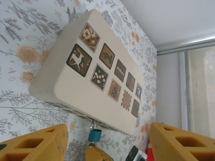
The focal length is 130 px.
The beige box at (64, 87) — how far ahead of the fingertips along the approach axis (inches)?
3.4 inches
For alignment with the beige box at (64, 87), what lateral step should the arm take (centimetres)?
5.9 centimetres left
